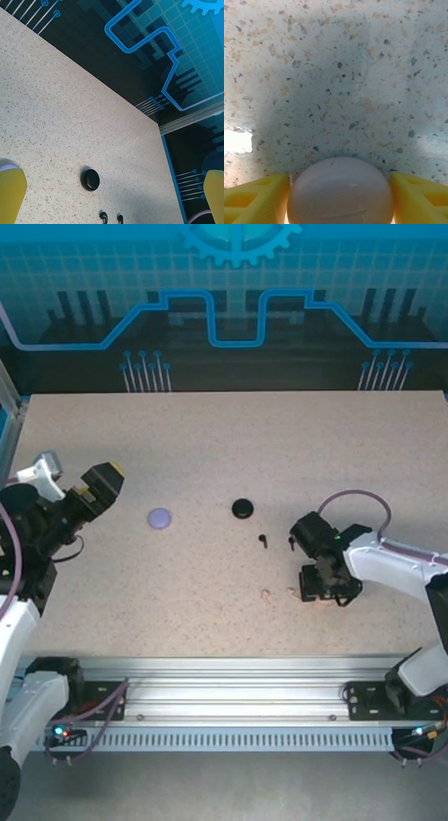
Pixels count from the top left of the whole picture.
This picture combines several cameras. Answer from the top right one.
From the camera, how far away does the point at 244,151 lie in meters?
0.086

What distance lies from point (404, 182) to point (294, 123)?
54mm

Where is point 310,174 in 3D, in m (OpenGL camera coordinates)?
(-0.011, -0.027, -0.078)

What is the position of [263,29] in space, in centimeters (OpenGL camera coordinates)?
(-2.8, 3.2, -7.0)

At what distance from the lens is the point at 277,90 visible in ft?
0.256

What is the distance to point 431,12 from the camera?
0.072 metres

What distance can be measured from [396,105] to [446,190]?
3.9 cm

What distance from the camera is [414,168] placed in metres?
0.093

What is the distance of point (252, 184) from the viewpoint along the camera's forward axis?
0.251ft

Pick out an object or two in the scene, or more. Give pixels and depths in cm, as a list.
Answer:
- round pale pink charging case (339, 196): 7.5 cm

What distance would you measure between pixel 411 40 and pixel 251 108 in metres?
0.073

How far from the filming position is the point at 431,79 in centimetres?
8.0

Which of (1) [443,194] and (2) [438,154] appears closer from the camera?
(1) [443,194]

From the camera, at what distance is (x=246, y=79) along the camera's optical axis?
0.249 feet

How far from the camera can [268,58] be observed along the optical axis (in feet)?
0.242

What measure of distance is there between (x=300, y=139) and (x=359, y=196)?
36 millimetres
